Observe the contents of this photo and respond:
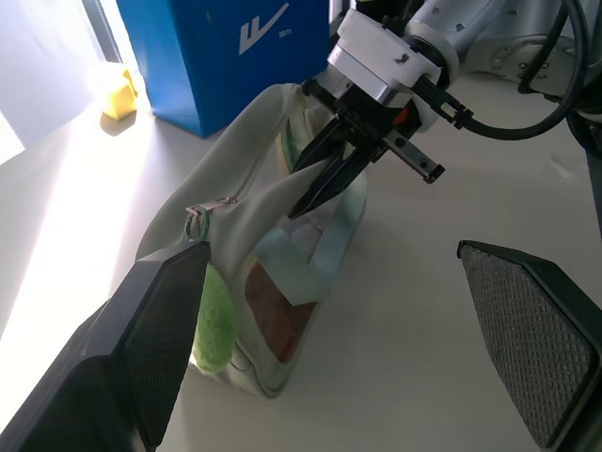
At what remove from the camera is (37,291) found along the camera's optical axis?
0.368 m

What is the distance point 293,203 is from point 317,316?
4.65 inches

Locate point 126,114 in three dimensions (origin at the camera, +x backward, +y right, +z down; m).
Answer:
(-0.613, -0.291, -0.190)

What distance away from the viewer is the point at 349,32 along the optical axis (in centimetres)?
23.1

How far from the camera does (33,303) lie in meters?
0.358

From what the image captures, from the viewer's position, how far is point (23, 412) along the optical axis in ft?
0.169

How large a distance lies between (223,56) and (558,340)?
538mm

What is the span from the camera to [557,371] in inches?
2.55

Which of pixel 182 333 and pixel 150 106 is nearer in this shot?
pixel 182 333

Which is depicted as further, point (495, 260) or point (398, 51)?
point (398, 51)

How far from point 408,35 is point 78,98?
0.849 m

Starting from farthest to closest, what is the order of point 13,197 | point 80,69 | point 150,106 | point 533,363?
point 80,69 > point 150,106 > point 13,197 > point 533,363

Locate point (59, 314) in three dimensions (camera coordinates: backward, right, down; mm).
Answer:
(-347, -229, 83)

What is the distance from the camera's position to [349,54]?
23.5 cm

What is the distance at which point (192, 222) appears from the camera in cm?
20.2

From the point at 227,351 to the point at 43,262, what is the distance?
1.073 ft

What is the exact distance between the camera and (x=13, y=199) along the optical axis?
47.4 centimetres

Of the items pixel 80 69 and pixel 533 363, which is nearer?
pixel 533 363

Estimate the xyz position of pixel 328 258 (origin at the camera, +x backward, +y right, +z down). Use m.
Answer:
(-0.281, 0.021, 0.023)

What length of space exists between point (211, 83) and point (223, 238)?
386 millimetres

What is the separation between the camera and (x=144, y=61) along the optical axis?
0.535 m

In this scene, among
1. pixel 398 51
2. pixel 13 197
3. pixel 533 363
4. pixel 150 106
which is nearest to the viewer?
pixel 533 363

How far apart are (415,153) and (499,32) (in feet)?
0.310
